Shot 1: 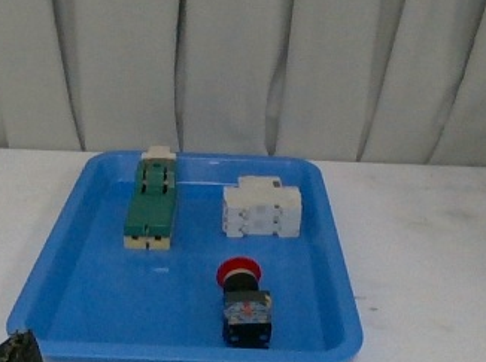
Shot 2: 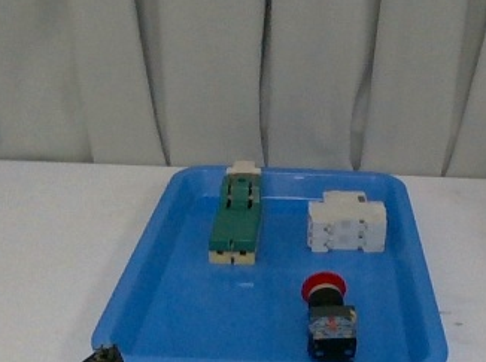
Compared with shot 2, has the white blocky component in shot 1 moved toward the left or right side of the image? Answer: left
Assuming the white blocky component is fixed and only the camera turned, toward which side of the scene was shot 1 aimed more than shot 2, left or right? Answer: right
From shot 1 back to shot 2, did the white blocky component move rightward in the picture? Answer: yes
